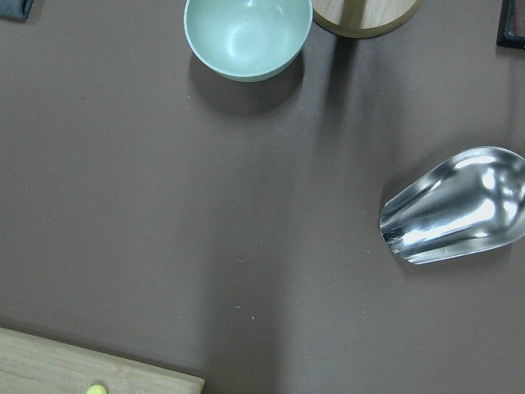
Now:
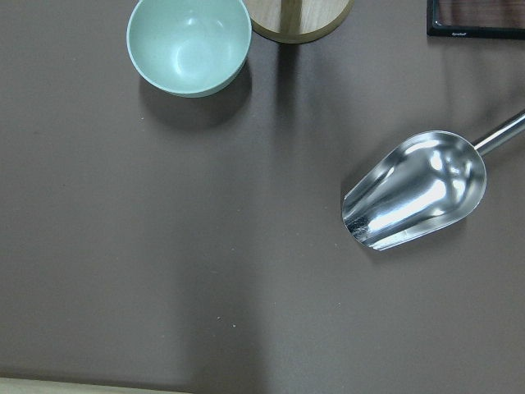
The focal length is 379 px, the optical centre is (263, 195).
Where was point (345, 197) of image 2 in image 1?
[385, 204]
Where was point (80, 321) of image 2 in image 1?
[103, 289]
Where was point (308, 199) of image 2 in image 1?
[345, 201]
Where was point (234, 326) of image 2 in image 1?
[252, 318]
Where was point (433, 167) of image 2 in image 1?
[484, 185]
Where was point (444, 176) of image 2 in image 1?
[494, 196]
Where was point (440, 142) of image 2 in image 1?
[496, 159]
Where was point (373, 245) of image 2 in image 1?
[408, 258]
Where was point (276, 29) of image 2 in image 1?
[337, 21]
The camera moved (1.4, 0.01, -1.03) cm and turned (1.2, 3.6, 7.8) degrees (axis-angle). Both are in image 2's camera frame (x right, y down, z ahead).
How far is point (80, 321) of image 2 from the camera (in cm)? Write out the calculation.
Match in image 1: (103, 289)
Lens distortion: small
Corrected for the turn = (103, 289) rotated by (-1.2, -3.6, -7.8) degrees = (89, 324)
Disparity in x = 89 - 80 = 9 px, too small to triangulate
Depth by eye ≈ 42.5 cm
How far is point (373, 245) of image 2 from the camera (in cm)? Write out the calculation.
Match in image 1: (408, 258)
Lens distortion: small
Corrected for the turn = (408, 258) rotated by (-1.2, -3.6, -7.8) degrees = (389, 246)
Disparity in x = 389 - 373 = 16 px
Pixels from centre = 389 - 263 = 126 px
Depth = (focal length · move right - pixels from centre · move ahead) / disparity = (379 · 1.4 - 126 · (-1.03)) / 16 = (530.6 - (-129.78)) / 16 = 660.38 / 16 = 41.3 cm
